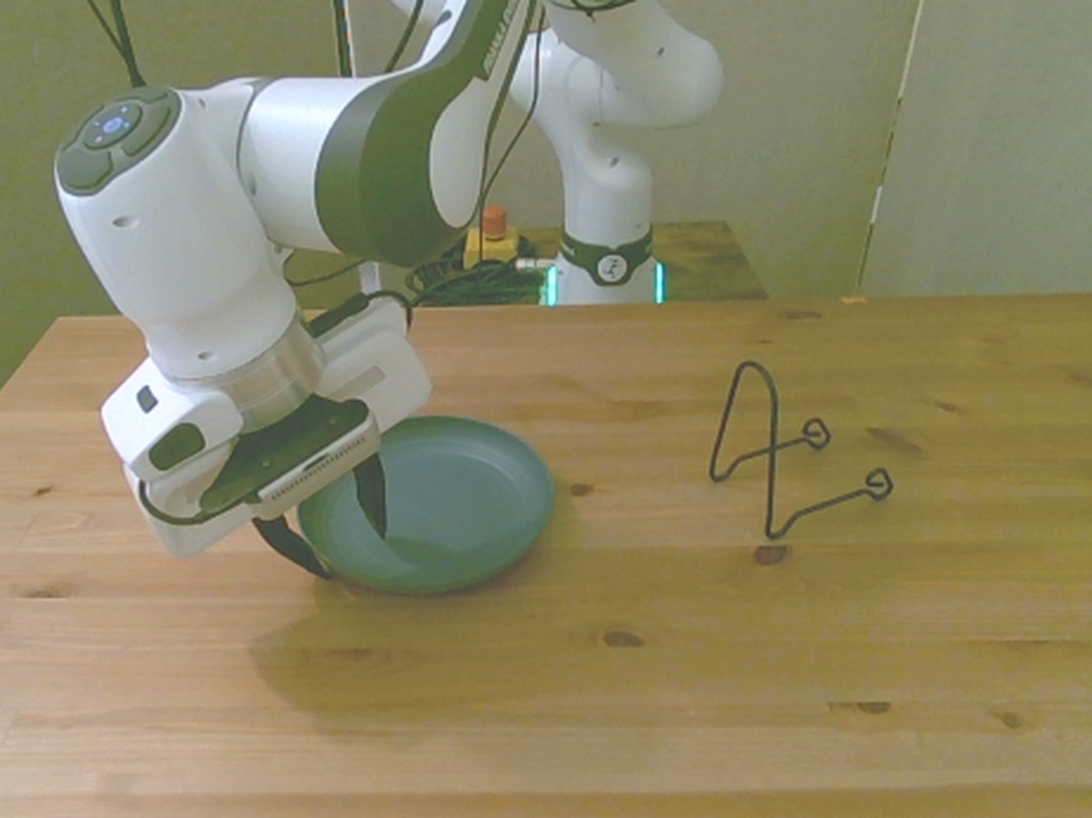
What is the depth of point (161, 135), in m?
0.429
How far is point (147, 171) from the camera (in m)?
0.427
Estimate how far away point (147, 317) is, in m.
0.473
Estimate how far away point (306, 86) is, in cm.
49.3
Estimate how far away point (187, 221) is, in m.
0.444
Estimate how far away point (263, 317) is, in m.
0.499
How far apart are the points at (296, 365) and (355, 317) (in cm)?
6.5
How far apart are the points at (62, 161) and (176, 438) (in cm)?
15.8
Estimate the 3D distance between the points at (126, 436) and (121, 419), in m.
0.015
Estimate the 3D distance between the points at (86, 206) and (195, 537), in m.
0.228
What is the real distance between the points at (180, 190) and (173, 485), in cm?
19.1
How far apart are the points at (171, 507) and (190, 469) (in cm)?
2.7
